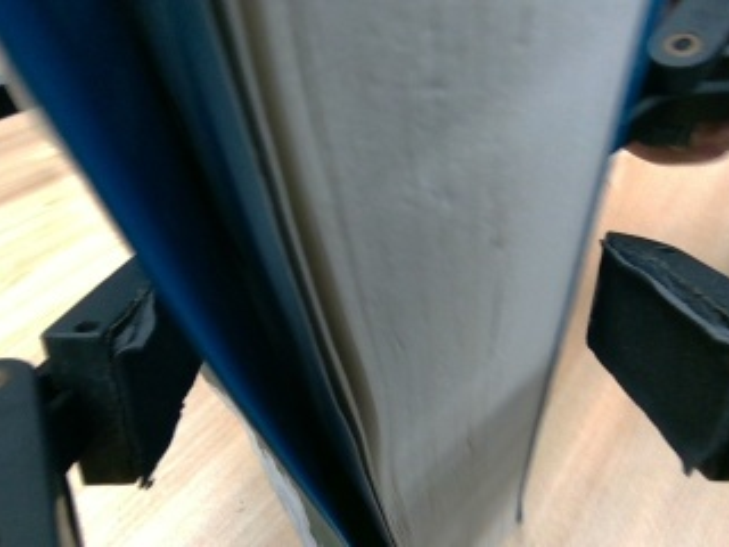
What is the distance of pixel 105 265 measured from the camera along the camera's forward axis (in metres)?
0.28

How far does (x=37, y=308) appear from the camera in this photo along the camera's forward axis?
0.26 meters

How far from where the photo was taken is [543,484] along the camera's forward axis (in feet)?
0.58

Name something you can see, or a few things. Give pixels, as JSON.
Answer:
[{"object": "white page block", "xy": [436, 229]}]

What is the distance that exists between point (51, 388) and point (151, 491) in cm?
13.7

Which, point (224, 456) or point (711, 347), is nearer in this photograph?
point (711, 347)

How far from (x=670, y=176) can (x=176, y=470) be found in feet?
1.09

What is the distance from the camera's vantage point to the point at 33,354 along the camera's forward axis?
0.776ft

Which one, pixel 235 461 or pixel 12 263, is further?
pixel 12 263

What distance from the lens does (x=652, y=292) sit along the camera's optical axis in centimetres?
7.8

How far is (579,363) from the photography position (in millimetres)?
215

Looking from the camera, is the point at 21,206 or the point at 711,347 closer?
the point at 711,347

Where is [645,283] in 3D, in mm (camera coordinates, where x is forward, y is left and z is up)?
(79, -46, -2)

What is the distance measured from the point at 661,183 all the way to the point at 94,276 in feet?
1.14

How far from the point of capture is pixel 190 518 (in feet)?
0.58

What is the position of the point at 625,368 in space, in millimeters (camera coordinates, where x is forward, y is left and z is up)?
(83, -44, -16)

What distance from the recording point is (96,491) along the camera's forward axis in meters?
0.18
